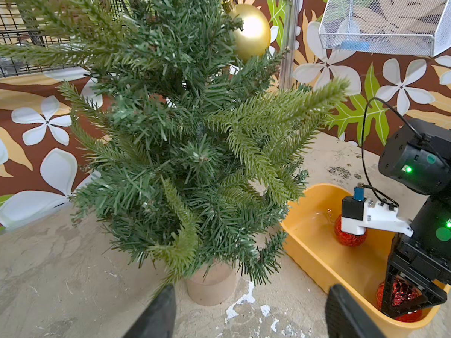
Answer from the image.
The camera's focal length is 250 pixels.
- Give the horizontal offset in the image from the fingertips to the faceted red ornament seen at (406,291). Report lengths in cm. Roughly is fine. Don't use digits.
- Right: nineteen centimetres
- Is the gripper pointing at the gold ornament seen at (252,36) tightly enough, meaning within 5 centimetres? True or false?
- False
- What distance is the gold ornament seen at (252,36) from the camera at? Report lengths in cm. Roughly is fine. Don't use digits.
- Twenty-five centimetres
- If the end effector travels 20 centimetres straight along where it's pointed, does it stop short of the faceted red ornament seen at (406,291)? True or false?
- False
